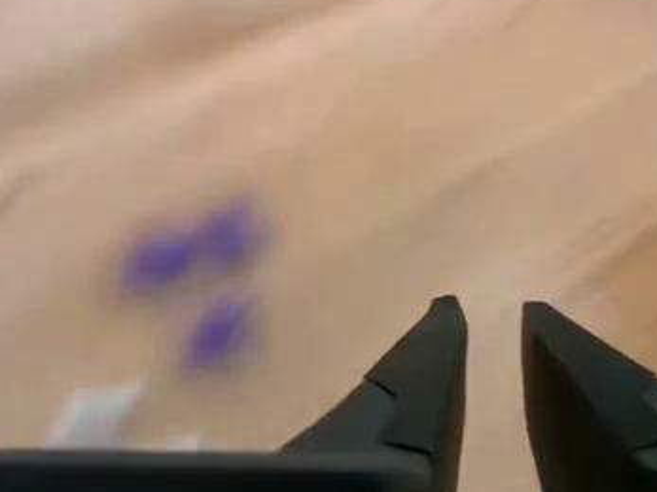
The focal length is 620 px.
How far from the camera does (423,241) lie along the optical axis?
0.245 meters

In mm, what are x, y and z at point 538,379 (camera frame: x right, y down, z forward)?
(30, 19, 84)

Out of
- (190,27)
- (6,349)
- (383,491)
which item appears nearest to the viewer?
(383,491)

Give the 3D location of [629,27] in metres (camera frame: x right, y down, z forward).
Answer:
(0.146, -0.107, 0.275)

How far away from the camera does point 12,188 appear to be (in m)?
0.232

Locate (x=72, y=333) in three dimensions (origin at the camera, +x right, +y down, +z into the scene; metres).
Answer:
(-0.084, 0.029, 0.226)

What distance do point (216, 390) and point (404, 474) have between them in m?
0.199

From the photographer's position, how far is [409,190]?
24.8 centimetres

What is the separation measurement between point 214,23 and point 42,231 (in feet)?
0.328

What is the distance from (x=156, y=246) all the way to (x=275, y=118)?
2.59 inches

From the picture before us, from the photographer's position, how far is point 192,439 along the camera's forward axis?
0.737ft

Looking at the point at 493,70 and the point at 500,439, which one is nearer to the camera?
the point at 500,439

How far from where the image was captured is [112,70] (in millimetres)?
243

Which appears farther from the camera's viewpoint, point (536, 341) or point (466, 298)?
point (466, 298)

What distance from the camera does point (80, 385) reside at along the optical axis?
22.4 cm

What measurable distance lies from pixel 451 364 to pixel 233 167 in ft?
0.584

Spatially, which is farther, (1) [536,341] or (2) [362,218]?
(2) [362,218]

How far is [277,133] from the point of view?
0.807ft

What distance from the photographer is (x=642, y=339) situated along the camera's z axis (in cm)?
24.8

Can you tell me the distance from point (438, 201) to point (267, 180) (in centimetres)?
6.8

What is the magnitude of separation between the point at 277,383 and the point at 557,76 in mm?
180

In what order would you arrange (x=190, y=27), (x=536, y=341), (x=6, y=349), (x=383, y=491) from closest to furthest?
(x=383, y=491), (x=536, y=341), (x=6, y=349), (x=190, y=27)

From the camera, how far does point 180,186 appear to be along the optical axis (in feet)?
0.783
